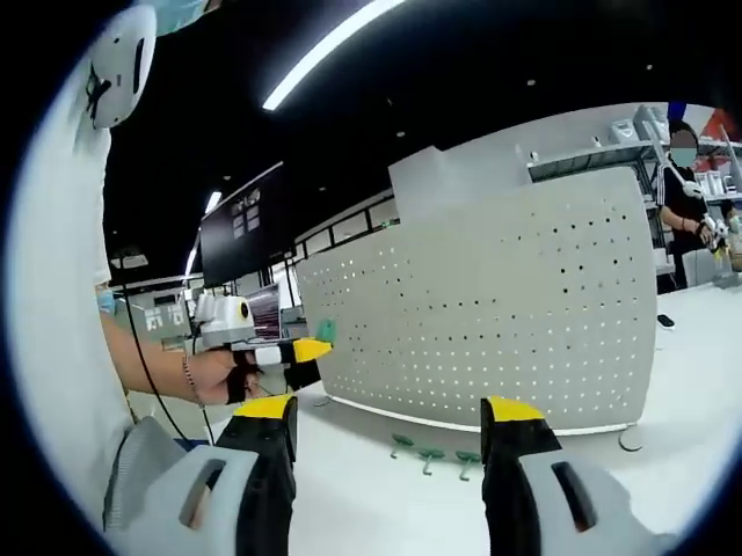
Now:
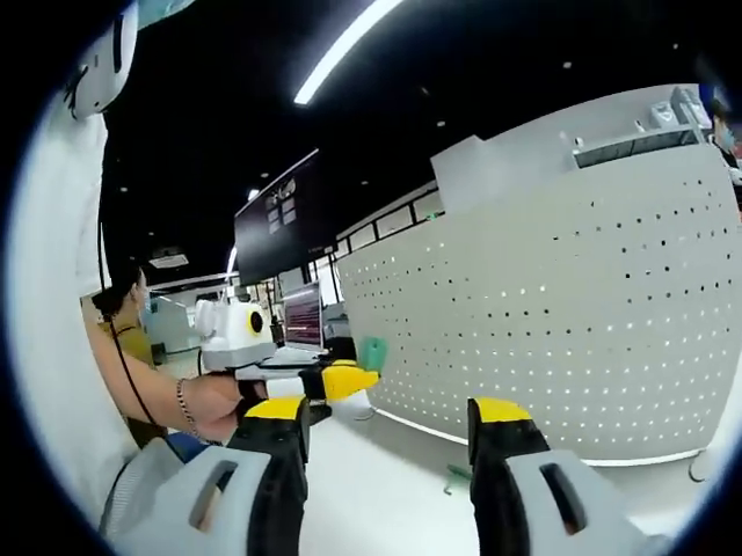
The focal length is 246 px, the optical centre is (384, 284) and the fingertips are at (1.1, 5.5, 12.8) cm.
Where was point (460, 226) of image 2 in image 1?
[413, 233]
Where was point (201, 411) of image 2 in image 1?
[202, 379]
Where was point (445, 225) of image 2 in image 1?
[399, 232]
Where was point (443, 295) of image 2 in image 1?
[389, 292]
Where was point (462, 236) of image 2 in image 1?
[414, 242]
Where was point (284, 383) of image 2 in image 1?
[268, 351]
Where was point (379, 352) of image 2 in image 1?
[331, 330]
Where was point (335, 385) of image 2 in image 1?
[302, 351]
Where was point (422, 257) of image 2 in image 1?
[375, 260]
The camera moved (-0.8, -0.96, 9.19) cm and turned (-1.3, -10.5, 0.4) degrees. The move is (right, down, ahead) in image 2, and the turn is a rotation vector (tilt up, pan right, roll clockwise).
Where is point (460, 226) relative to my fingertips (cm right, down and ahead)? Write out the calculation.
In image 1: (413, 233)
Lens distortion: too large to triangulate
Depth: about 30.5 cm
Right of the camera: about 10.0 cm
Down from the camera: about -7.6 cm
From the fingertips = (right, down, depth) - fingertips = (10.0, -7.6, 30.5) - (1.1, 5.5, 12.8) = (8.9, -13.1, 17.7) cm
Between the fingers? no
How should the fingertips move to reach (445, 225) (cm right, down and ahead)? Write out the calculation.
In image 1: (399, 232)
Lens distortion: too large to triangulate
Depth: about 32.2 cm
Right of the camera: about 8.4 cm
Down from the camera: about -8.1 cm
From the fingertips = (right, down, depth) - fingertips = (8.4, -8.1, 32.2) - (1.1, 5.5, 12.8) = (7.3, -13.6, 19.4) cm
Between the fingers? no
